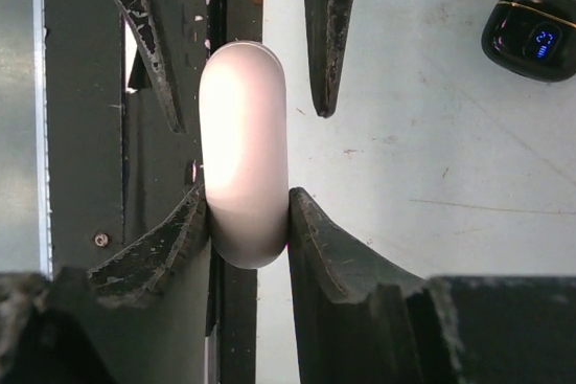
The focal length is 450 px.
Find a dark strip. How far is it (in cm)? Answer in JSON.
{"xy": [78, 152], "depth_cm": 31.4}
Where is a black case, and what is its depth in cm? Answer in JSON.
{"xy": [539, 31], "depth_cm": 23.3}
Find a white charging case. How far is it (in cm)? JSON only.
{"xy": [243, 132], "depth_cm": 11.7}
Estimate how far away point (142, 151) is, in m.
0.306
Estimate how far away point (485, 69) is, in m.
0.260
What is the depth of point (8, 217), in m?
0.333
